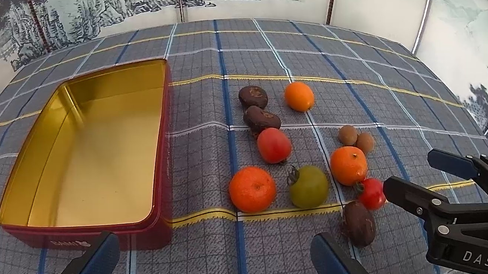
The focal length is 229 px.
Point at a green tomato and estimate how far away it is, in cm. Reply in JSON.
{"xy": [308, 186], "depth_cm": 17.6}
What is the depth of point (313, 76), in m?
0.328
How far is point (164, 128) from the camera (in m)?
0.207
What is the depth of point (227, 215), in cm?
18.7
